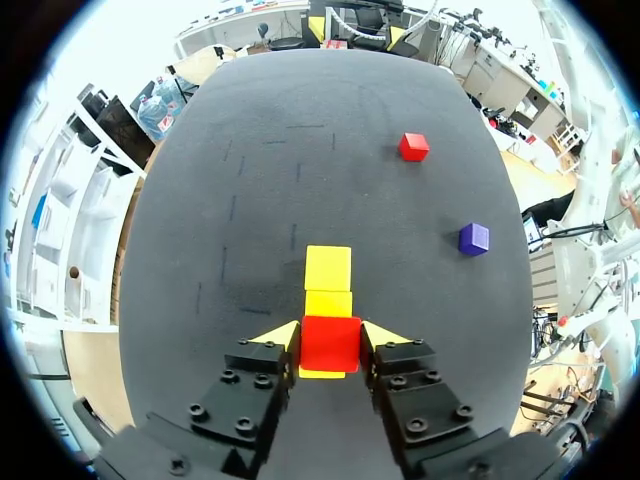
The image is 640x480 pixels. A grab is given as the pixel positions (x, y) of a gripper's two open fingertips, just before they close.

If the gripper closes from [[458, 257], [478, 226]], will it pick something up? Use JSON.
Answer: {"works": true}

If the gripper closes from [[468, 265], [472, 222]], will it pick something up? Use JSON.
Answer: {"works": true}

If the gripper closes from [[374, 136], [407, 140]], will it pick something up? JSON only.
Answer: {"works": false, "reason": "finger_hits_object"}

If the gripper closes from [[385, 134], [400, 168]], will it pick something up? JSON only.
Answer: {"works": false, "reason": "misses"}

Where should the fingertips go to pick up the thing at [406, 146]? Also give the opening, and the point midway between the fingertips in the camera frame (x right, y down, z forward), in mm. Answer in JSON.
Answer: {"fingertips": [[393, 143], [429, 157]], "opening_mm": 58, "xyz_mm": [121, -139, 272]}

